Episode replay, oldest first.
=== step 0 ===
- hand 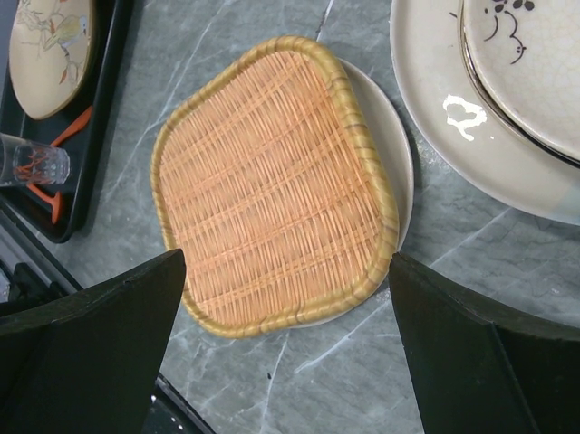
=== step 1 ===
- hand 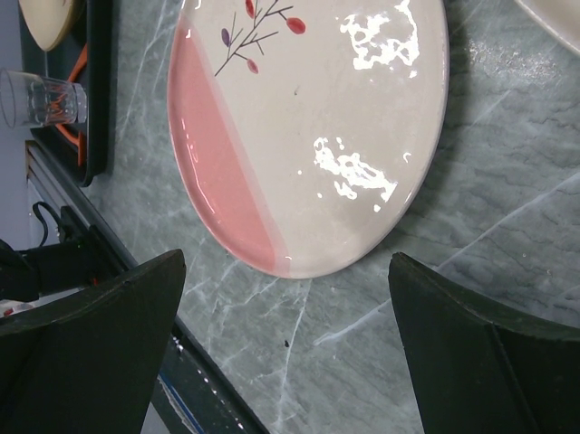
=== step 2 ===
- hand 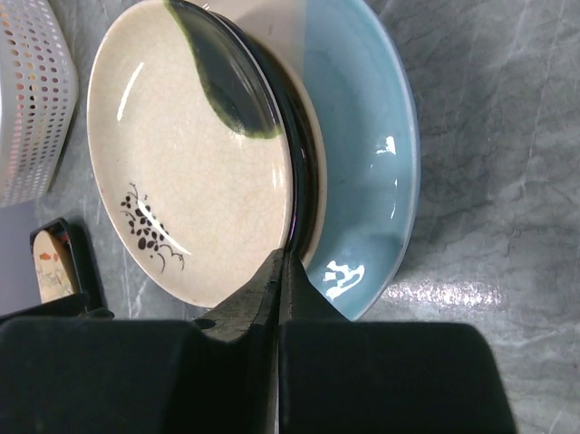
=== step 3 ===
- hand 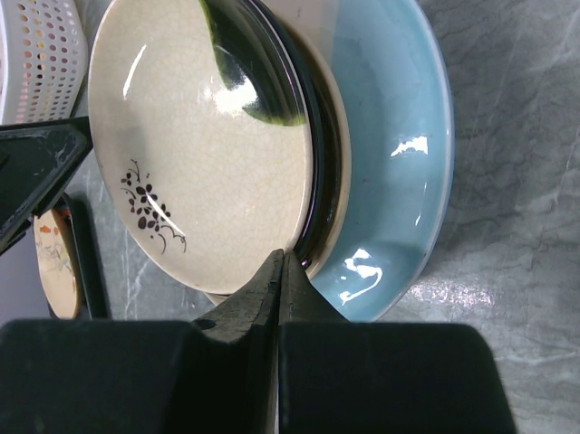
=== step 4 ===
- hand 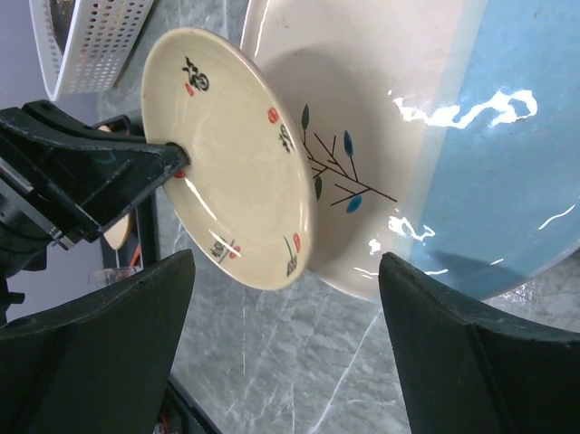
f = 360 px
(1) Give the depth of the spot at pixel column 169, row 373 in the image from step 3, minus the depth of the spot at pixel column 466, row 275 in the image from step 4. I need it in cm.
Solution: -10.9 centimeters
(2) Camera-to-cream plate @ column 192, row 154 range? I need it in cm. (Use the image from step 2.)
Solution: 18.6 centimeters
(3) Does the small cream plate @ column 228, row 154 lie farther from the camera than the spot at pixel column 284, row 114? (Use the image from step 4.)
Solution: Yes
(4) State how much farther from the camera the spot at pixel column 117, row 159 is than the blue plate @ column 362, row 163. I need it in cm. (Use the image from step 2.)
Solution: 6.1 centimeters
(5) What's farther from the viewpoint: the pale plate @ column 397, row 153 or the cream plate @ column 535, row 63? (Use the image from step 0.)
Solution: The pale plate
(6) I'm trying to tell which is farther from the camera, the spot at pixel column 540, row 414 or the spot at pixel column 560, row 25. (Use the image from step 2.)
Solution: The spot at pixel column 540, row 414
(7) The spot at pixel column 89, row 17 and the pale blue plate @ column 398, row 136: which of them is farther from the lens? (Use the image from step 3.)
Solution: The spot at pixel column 89, row 17
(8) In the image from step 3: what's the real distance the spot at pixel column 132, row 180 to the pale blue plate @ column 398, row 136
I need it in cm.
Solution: 15.7 centimeters
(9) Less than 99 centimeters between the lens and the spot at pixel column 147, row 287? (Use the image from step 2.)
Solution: Yes
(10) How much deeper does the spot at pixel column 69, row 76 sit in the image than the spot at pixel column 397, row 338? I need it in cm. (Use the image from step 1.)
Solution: 25.9 centimeters
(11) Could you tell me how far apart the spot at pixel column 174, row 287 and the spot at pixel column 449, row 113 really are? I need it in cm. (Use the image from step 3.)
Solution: 33.2 centimeters
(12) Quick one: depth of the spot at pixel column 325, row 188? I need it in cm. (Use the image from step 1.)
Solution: 19.5 centimeters
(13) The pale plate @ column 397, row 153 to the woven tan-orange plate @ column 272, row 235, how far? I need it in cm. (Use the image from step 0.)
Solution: 10.6 centimeters
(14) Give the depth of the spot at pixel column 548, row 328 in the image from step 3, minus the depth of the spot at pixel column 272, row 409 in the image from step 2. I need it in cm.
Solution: 7.4 centimeters
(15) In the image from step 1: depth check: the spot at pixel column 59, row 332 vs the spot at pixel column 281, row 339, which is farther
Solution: The spot at pixel column 281, row 339
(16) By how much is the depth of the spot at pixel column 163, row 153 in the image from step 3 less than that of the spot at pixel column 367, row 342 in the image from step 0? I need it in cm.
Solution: 5.0 centimeters
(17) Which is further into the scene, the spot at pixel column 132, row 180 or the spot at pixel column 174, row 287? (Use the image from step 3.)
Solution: The spot at pixel column 174, row 287
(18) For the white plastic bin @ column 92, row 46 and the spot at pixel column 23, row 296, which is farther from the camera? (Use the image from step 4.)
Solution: The white plastic bin @ column 92, row 46
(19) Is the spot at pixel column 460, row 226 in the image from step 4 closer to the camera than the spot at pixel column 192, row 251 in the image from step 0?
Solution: Yes
